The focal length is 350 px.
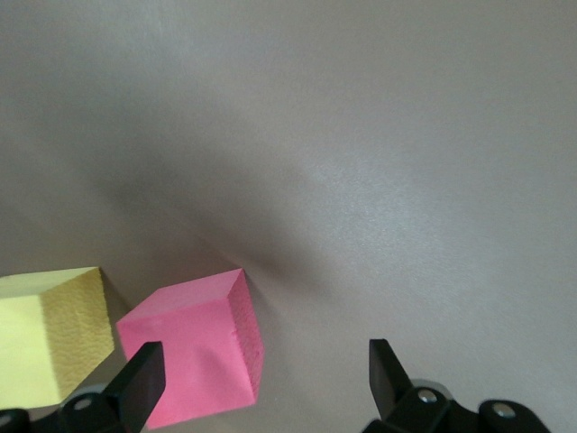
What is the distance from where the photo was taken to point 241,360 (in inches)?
7.05

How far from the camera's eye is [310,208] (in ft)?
0.750

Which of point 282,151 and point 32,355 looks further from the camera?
point 282,151

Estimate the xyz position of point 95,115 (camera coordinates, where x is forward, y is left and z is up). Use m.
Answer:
(0.219, 0.124, 0.065)

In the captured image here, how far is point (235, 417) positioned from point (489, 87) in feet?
0.916

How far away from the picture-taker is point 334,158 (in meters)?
0.225

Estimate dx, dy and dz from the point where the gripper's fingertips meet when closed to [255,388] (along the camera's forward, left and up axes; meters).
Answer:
(0.025, 0.008, -0.033)

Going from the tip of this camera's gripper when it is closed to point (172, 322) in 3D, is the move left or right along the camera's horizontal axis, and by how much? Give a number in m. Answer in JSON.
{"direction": "left", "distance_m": 0.049}

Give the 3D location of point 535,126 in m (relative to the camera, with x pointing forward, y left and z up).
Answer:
(0.226, -0.160, 0.060)

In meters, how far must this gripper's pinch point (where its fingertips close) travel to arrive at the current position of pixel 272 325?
0.074

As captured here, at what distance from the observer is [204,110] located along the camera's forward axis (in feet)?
0.723

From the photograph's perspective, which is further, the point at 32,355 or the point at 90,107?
the point at 90,107

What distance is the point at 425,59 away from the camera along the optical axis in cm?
22.0

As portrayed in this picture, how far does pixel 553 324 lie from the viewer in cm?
23.8

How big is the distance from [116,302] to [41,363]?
0.061 meters

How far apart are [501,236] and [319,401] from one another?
16.8cm

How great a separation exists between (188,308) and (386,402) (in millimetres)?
102

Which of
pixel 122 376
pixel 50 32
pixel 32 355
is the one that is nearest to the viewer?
pixel 122 376

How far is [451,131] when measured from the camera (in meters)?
0.225

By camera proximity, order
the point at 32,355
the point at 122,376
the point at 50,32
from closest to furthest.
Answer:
the point at 122,376 → the point at 32,355 → the point at 50,32

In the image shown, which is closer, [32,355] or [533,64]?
[32,355]

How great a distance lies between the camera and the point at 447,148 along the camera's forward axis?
8.90 inches

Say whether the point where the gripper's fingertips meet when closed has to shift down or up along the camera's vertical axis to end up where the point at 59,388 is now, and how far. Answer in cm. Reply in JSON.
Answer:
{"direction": "down", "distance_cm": 2.9}

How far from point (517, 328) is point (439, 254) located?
0.077 m

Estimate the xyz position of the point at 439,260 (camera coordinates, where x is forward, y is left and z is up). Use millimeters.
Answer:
(233, -100, -28)

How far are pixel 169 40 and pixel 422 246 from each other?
0.687 ft

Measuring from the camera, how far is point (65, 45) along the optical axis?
214 mm
